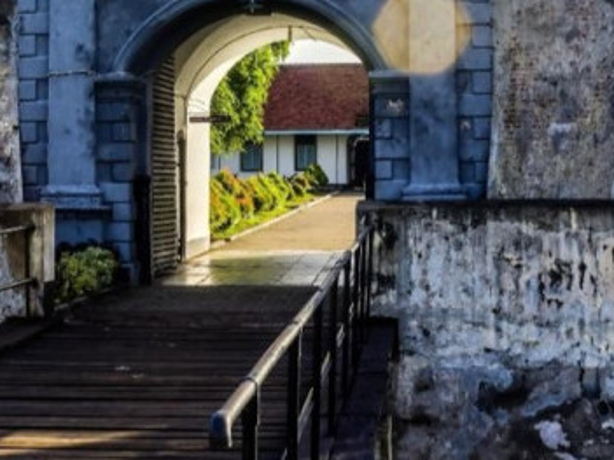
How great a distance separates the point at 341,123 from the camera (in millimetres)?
47881

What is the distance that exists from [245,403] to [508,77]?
10.6 metres

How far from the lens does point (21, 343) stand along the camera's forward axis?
910 centimetres

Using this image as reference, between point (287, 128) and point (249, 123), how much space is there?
541 inches

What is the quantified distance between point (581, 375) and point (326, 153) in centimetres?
3920

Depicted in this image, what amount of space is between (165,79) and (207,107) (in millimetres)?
3499

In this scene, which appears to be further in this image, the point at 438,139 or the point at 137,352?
the point at 438,139

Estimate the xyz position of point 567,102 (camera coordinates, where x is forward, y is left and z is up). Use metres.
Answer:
(13.45, -2.72, 1.34)

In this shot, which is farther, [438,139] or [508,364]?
[438,139]

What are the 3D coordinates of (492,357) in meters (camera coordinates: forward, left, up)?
(10.17, -1.46, -1.01)

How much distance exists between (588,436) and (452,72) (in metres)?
4.66

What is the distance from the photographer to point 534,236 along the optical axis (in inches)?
396

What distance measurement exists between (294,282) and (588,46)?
13.0 ft

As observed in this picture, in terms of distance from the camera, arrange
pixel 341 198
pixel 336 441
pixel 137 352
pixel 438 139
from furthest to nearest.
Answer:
pixel 341 198
pixel 438 139
pixel 137 352
pixel 336 441

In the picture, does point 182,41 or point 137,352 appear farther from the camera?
point 182,41

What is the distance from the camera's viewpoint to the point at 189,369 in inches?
328

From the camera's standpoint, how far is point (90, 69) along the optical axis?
13.4m

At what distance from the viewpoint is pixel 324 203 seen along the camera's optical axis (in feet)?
120

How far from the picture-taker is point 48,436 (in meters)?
6.39

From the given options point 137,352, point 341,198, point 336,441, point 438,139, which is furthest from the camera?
point 341,198

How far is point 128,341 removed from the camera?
9.43 meters

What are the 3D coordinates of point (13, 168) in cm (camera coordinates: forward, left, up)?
(1375, 322, 67)

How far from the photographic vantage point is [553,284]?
1006 centimetres
